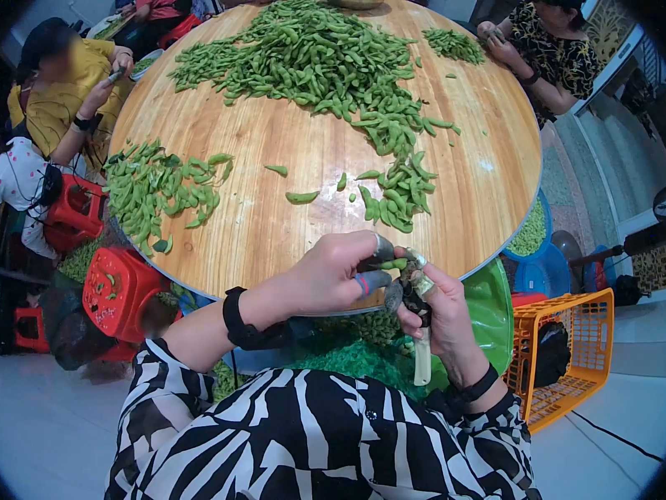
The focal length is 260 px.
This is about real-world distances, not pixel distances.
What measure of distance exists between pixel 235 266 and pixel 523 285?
1.14 m

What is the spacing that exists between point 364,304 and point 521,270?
0.97 meters

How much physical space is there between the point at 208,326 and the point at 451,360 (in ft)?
0.94

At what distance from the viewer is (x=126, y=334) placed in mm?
655

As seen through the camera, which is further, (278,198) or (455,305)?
(278,198)

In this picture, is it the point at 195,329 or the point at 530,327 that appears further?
the point at 530,327

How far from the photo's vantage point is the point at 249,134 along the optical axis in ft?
1.36

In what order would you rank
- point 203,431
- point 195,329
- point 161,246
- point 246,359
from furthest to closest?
point 246,359 > point 161,246 > point 195,329 > point 203,431

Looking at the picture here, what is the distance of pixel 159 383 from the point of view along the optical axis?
0.20 meters

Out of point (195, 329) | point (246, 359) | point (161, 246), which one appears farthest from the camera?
point (246, 359)

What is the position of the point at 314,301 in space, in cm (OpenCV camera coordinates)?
(-1.8, 5.0, 24.4)

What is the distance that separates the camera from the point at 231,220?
0.38 m

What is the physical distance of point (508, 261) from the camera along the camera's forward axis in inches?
39.78

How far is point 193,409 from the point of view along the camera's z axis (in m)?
0.21

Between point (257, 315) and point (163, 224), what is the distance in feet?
0.92

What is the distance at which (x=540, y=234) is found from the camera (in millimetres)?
750

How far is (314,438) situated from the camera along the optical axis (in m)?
0.17

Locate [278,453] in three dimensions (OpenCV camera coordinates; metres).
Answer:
(-0.041, 0.153, 0.144)

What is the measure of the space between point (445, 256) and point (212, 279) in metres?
0.36

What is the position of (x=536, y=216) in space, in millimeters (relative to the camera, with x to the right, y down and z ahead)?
(788, -137, 753)

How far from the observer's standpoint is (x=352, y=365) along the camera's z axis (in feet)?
1.08

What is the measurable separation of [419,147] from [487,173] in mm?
142

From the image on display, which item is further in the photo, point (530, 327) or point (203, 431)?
point (530, 327)
